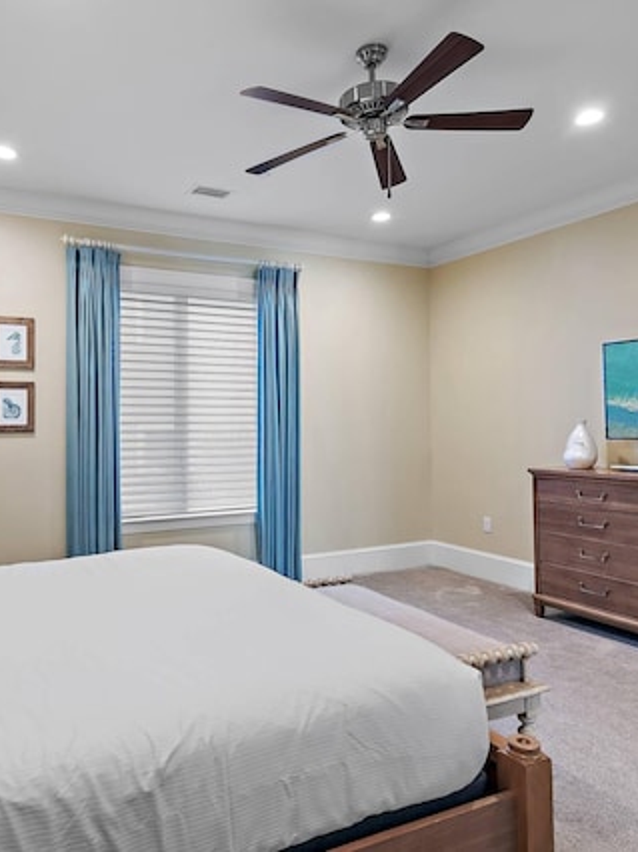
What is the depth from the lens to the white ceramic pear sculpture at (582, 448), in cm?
407.0
